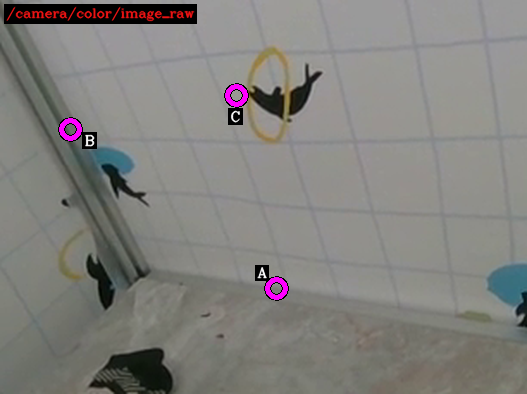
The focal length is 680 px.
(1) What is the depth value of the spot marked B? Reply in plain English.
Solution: The depth is 88.2 centimeters.
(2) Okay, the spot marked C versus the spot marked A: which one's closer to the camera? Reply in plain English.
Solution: the spot marked C
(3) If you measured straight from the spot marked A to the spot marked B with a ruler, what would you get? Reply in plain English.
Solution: 32.9 centimeters
